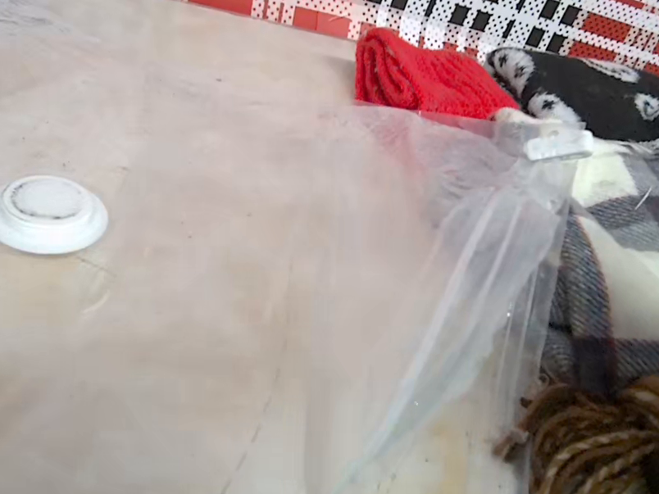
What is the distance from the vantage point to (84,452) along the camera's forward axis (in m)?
0.201

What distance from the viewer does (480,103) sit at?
444mm

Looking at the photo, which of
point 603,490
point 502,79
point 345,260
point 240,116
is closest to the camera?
point 603,490

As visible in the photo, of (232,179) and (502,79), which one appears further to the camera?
(502,79)

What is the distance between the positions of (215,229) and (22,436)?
14.2 cm

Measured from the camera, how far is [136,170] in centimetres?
32.2

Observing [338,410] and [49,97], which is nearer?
[338,410]

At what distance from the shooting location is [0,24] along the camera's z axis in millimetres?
392

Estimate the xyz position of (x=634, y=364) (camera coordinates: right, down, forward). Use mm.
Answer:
(154, 55, 286)

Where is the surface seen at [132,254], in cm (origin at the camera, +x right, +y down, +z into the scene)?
(-10.0, 0.3, 27.6)

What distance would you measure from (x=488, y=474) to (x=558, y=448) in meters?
0.037

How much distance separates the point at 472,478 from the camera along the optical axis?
24.8cm

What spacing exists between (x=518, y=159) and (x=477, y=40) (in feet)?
1.204

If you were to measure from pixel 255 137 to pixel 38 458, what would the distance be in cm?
25.0

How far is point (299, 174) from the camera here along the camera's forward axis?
375 millimetres

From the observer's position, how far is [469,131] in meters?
0.420

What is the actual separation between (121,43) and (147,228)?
0.205 meters

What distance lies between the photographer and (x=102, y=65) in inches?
15.45

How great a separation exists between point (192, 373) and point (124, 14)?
0.348m

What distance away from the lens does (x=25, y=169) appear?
0.293 m

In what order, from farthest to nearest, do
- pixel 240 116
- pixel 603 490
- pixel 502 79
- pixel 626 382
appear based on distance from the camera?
1. pixel 502 79
2. pixel 240 116
3. pixel 626 382
4. pixel 603 490

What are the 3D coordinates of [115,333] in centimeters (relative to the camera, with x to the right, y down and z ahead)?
(-9.4, 3.5, 24.0)

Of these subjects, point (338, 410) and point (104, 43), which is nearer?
point (338, 410)
